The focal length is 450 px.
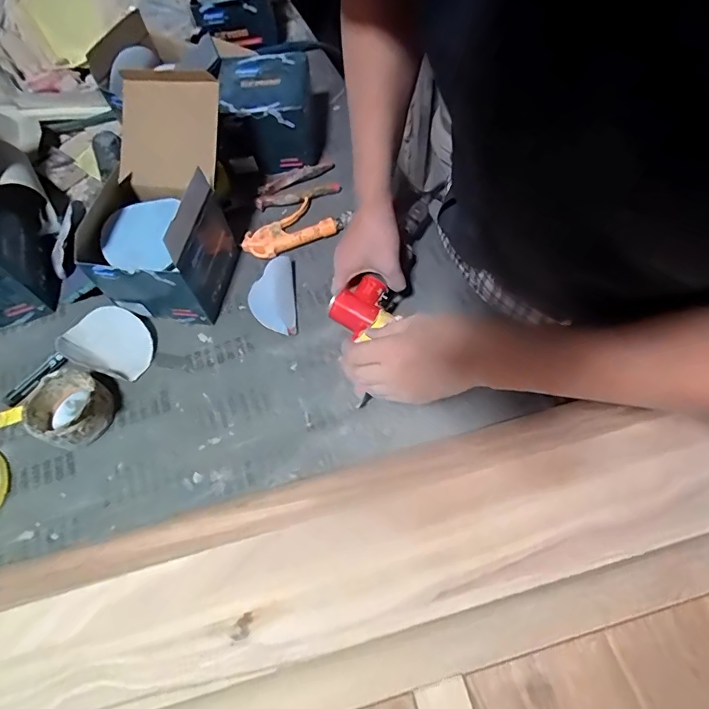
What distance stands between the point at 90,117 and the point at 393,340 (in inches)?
31.15

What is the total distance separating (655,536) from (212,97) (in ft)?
2.205

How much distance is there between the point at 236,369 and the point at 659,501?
47.6 centimetres

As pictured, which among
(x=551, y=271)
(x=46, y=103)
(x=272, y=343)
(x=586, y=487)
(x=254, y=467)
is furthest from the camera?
(x=46, y=103)

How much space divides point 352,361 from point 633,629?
0.327m

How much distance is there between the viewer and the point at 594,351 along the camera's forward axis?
0.315m

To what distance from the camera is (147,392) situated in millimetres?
552

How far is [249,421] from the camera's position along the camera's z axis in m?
0.529

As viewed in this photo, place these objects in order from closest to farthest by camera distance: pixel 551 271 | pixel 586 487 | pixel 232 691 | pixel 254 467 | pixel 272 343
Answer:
pixel 551 271 → pixel 232 691 → pixel 586 487 → pixel 254 467 → pixel 272 343

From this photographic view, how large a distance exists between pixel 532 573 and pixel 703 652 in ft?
0.442

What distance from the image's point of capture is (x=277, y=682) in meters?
0.382

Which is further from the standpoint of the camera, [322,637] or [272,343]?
[272,343]

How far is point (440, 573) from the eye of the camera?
1.387 ft

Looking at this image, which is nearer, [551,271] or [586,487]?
[551,271]

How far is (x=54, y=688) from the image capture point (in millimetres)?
398

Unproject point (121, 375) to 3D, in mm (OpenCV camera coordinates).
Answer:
(-286, 26, 555)

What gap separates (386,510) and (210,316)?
13.06 inches

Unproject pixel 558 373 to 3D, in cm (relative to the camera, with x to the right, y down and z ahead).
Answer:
(14.9, 1.4, 33.1)

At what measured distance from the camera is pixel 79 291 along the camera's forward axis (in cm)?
61.4

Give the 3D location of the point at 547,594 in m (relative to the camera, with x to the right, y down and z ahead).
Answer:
(0.173, 0.216, 0.406)

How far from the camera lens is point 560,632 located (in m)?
0.386

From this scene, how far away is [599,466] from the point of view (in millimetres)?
458

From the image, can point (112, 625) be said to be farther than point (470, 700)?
Yes
